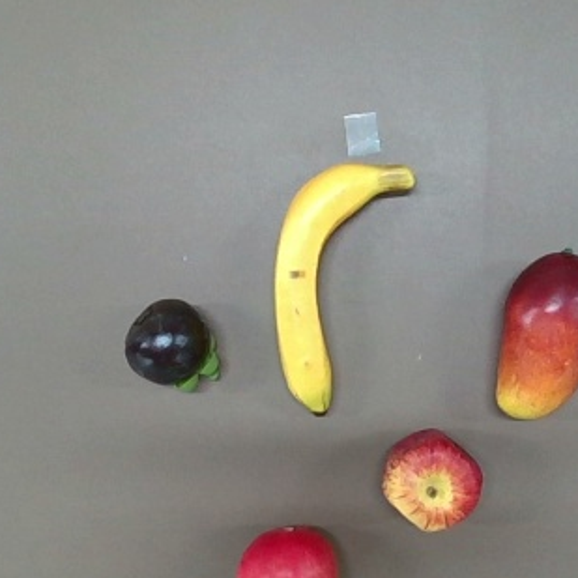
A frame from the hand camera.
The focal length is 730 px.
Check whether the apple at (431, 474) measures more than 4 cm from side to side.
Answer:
yes
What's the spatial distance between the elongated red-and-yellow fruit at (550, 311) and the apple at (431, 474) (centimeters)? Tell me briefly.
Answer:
I get 13.8 cm.
